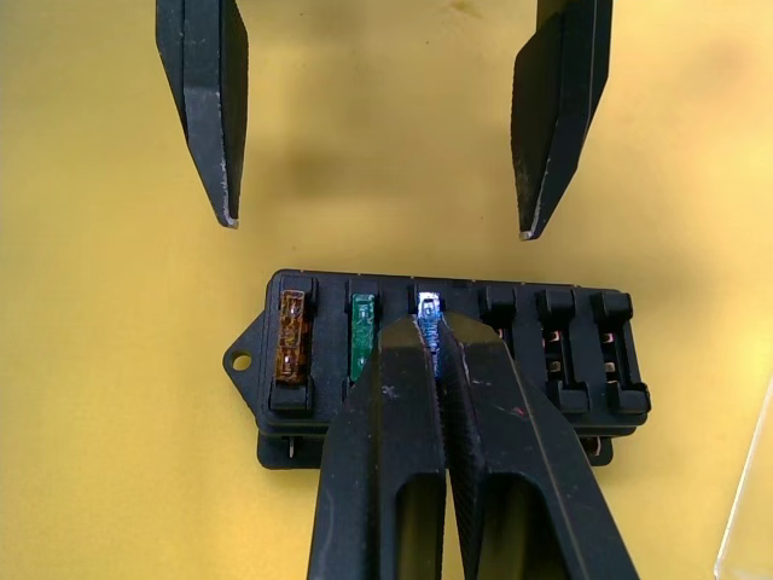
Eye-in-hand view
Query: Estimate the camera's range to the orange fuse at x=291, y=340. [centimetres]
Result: approximately 10.9 centimetres
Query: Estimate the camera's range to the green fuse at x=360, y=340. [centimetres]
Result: approximately 11.2 centimetres
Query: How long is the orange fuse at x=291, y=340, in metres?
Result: approximately 0.022 metres
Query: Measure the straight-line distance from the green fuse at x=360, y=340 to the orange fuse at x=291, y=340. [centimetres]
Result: approximately 1.6 centimetres
